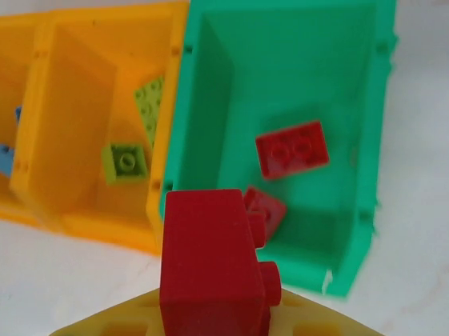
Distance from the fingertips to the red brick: 3.9 centimeters.
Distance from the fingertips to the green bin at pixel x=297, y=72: 20.9 centimeters.
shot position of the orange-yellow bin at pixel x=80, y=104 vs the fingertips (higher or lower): Higher.
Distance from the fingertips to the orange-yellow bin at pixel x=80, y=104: 23.9 centimeters.
